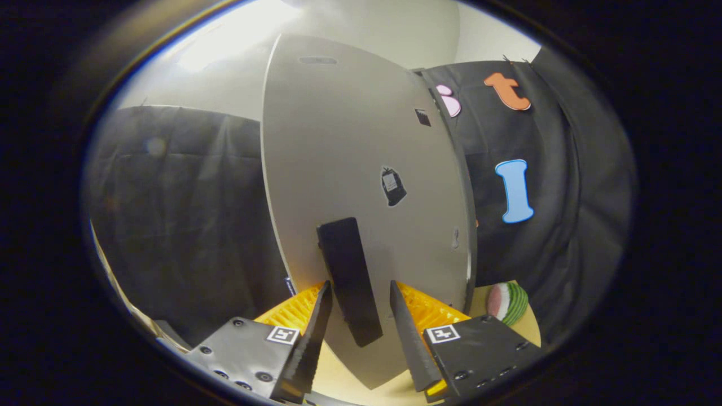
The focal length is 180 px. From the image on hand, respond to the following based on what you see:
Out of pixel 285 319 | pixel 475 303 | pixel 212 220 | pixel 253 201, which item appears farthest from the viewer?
pixel 253 201

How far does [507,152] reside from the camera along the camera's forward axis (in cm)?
59.9

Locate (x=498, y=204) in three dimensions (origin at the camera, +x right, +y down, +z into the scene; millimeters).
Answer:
(592, -30, 672)

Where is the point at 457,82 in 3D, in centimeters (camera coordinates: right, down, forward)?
(45.3, -72.9, 61.4)

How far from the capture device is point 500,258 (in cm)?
70.3

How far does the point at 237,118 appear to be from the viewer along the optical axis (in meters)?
0.804

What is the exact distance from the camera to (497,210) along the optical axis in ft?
2.234

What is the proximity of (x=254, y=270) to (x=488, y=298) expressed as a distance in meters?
1.213

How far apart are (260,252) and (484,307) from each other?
3.949 feet

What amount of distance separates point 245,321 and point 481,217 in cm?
88.5

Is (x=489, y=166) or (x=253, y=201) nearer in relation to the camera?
(x=489, y=166)

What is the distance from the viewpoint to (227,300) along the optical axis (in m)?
0.689

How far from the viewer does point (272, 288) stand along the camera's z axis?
38.06 inches

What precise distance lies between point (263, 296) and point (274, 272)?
204 millimetres

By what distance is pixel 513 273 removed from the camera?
66.8 cm

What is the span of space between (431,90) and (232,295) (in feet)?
4.318

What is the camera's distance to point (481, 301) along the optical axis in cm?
58.3

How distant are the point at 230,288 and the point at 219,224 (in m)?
0.416

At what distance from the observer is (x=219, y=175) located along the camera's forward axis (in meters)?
0.759

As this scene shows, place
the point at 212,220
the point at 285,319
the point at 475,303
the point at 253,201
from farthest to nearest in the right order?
the point at 253,201
the point at 212,220
the point at 475,303
the point at 285,319

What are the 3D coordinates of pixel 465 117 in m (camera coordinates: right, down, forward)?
(0.456, -0.491, 0.655)

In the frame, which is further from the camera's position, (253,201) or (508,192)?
(253,201)
